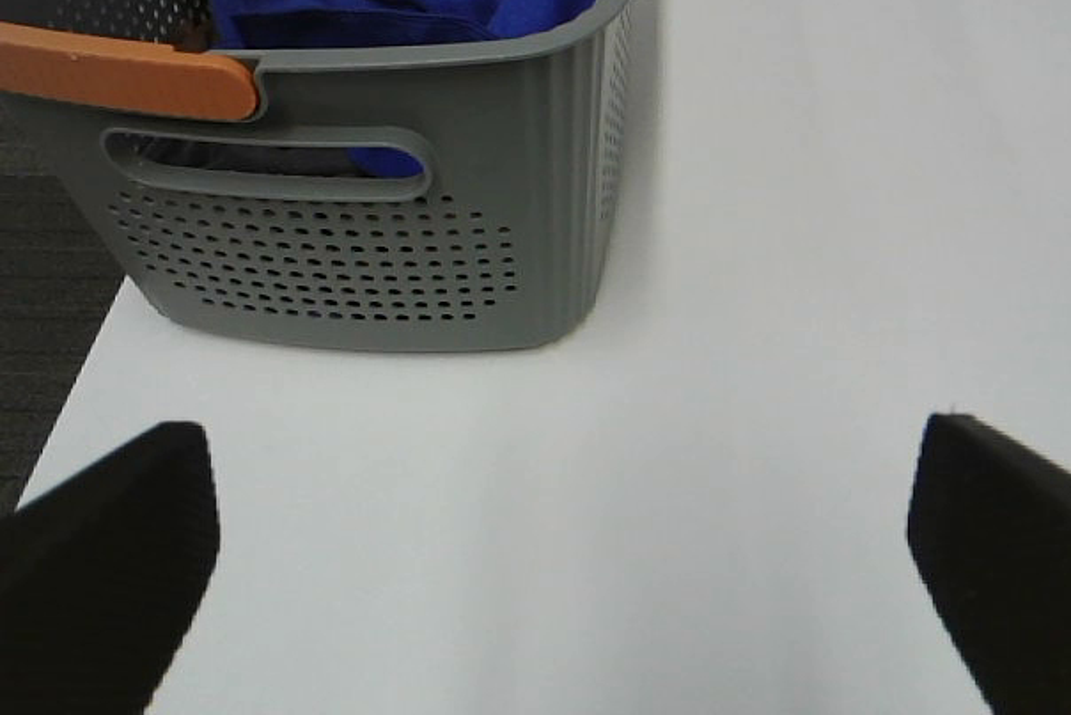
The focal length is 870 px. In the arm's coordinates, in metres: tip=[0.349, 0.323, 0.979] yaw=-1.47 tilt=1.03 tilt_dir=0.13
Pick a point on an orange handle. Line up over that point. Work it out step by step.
Orange handle: pixel (125, 70)
Where the gripper would land: below the image
Offset right in the image ≈ -0.142 m
Offset up in the image ≈ 0.170 m
Image right, in the arm's axes = (cos(yaw), sin(yaw)) = (cos(-1.47), sin(-1.47)) = (0.101, -0.995)
Image up, in the arm's axes = (-sin(yaw), cos(yaw)) = (0.995, 0.101)
Move = offset right × image right + offset up × image up = -0.142 × (0.101, -0.995) + 0.170 × (0.995, 0.101) = (0.155, 0.158) m
Goal = tip + move = (0.349, 0.323) + (0.155, 0.158) = (0.504, 0.481) m
Length of the move = √(0.155² + 0.158²) = 0.221 m
Lined up to begin with (within 0.02 m)? 0.221 ≥ 0.02, so no
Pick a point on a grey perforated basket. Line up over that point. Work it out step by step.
Grey perforated basket: pixel (355, 245)
Where the gripper would land: below the image
Offset right in the image ≈ -0.088 m
Offset up in the image ≈ 0.173 m
Image right, in the arm's axes = (cos(yaw), sin(yaw)) = (cos(-1.47), sin(-1.47)) = (0.101, -0.995)
Image up, in the arm's axes = (-sin(yaw), cos(yaw)) = (0.995, 0.101)
Move = offset right × image right + offset up × image up = -0.088 × (0.101, -0.995) + 0.173 × (0.995, 0.101) = (0.163, 0.105) m
Goal = tip + move = (0.349, 0.323) + (0.163, 0.105) = (0.512, 0.428) m
Length of the move = √(0.163² + 0.105²) = 0.194 m
Lined up to begin with (within 0.02 m)? 0.194 ≥ 0.02, so no
